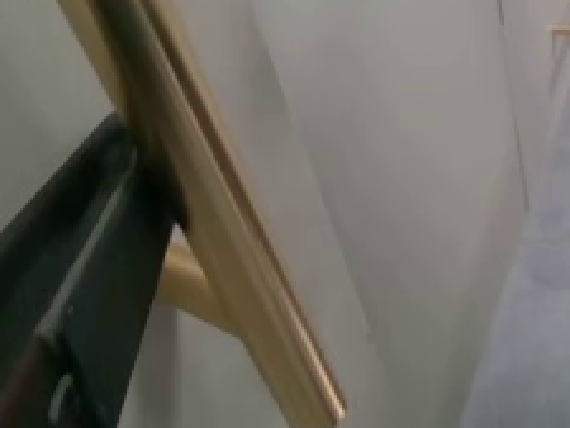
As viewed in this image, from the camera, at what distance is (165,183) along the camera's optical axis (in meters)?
0.121

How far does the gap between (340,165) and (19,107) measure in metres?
0.210

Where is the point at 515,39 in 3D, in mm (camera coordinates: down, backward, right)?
(-153, -684, 201)

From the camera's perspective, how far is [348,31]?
1.336 feet

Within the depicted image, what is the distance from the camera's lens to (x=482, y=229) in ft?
2.107

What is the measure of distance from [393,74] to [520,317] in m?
0.454

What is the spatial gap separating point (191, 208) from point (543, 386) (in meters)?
0.718

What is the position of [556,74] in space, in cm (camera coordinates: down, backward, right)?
(-14.9, -83.4, 28.9)

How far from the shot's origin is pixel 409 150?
1.621ft

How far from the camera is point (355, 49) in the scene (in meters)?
0.418

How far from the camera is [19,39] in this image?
23.2 centimetres

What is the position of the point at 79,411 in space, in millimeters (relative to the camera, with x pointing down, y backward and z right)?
(21, -95, -21)

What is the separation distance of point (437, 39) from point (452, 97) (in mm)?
51

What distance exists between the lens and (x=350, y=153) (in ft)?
1.406

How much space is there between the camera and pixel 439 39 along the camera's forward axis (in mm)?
517

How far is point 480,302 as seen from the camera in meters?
0.657
